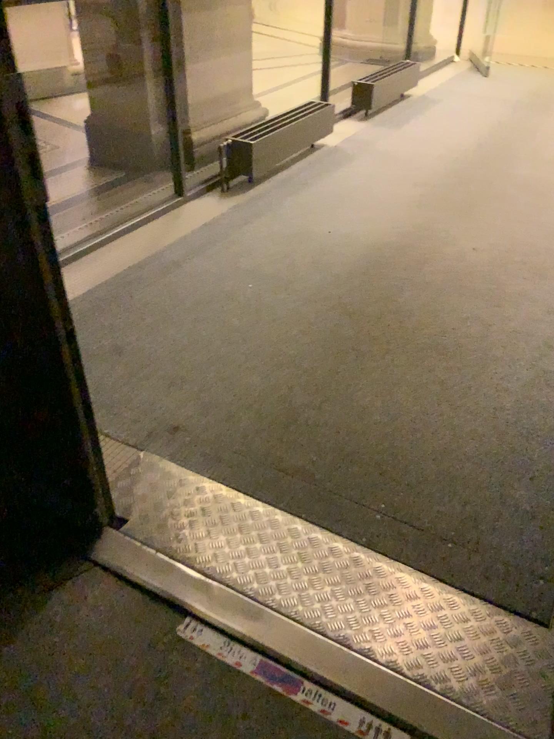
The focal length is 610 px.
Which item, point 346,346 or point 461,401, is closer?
point 461,401

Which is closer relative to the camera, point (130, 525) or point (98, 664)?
point (98, 664)

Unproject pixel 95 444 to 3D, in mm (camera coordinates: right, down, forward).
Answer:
(-467, 215, 1585)

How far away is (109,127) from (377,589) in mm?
3774

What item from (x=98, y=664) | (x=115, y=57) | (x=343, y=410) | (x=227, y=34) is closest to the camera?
(x=98, y=664)

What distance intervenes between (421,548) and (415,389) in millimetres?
711

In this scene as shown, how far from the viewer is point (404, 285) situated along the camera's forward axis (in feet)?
9.34

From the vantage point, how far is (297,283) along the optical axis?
286 cm

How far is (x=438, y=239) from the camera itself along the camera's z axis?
3266mm

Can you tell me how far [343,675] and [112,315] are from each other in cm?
180

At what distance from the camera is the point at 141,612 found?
1.41 meters

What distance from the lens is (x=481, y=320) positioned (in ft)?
8.53

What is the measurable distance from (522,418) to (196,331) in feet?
4.20

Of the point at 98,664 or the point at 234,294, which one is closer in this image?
the point at 98,664

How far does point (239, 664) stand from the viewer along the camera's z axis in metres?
1.31

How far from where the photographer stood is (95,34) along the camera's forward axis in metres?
3.99

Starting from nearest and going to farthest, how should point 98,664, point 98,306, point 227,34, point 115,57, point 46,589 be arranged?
point 98,664 → point 46,589 → point 98,306 → point 115,57 → point 227,34

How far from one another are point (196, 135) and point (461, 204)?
1.90 meters

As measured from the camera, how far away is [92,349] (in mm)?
2414

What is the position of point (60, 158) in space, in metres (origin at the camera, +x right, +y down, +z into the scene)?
(-1.55, -1.46, 4.41)

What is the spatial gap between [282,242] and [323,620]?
2200 millimetres

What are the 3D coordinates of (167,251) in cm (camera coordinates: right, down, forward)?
(-56, -56, 314)

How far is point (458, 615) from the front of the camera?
1450 mm
